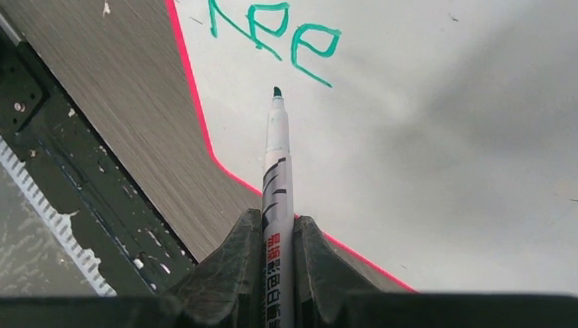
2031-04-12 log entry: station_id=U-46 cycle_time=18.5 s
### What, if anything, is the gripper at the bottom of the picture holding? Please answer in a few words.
A marker pen.

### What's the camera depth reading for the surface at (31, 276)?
Around 20.1 inches

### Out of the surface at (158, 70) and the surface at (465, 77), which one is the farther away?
The surface at (158, 70)

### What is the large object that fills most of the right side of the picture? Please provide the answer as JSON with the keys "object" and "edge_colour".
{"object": "white board or sheet", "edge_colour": "pinkish red"}

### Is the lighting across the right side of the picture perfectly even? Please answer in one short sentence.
No, a soft grey shadow falls across the right side of the picture.

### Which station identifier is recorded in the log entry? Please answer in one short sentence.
The recorded station identifier is U-46.

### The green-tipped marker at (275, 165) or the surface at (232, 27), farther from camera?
The surface at (232, 27)

